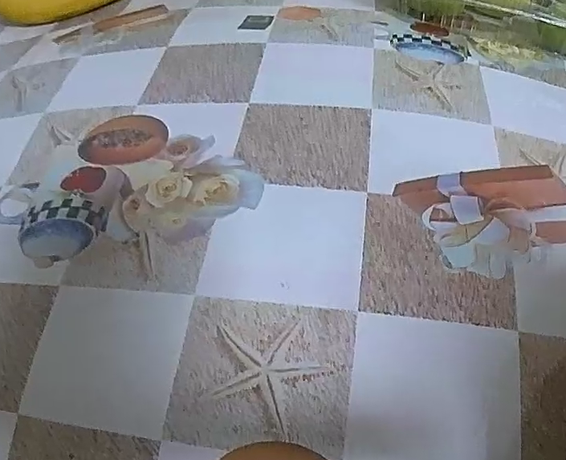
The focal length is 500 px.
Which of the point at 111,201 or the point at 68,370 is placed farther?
the point at 111,201

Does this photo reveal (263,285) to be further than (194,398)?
Yes

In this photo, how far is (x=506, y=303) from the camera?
0.188 m

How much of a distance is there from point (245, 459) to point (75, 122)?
222 mm

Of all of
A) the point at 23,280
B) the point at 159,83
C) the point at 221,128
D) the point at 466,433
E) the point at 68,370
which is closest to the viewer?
the point at 466,433

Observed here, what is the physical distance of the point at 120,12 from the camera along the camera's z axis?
0.369m

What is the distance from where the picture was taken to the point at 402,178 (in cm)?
23.0

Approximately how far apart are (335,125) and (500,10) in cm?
16.2

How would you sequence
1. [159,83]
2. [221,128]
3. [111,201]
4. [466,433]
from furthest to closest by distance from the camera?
[159,83], [221,128], [111,201], [466,433]

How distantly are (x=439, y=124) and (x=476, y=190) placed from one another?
0.048m

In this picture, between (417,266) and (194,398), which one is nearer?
(194,398)

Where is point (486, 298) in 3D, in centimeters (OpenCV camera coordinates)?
(8.4, 2.5, 19.0)

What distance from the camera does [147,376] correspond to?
0.179 metres

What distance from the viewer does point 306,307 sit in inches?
7.58

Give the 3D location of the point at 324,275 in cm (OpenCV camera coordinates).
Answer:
(1.7, 1.9, 20.1)

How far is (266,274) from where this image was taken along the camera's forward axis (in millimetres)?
203

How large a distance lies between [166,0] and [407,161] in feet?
0.848

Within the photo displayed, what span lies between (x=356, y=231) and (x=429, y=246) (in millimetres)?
32

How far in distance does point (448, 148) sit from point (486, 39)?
0.131 meters

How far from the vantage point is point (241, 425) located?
165 millimetres

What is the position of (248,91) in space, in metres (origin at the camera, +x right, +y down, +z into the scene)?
(-0.019, -0.081, 0.278)

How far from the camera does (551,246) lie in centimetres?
20.4

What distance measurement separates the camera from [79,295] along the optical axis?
0.671 feet
